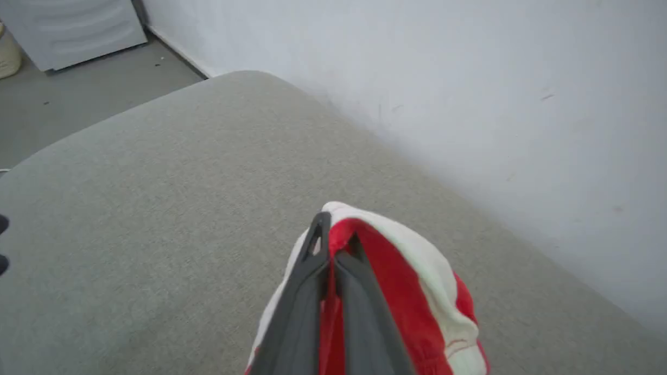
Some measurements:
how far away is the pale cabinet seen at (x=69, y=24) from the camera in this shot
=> 45.5 in
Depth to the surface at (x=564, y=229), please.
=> 15.5 in
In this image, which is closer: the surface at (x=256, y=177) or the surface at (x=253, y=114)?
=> the surface at (x=256, y=177)
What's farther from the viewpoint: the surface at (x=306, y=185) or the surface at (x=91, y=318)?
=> the surface at (x=306, y=185)
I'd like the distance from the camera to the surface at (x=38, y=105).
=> 43.3 in
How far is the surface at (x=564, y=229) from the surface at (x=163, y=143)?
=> 23.8 in
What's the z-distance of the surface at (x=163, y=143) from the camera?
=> 15.1 in
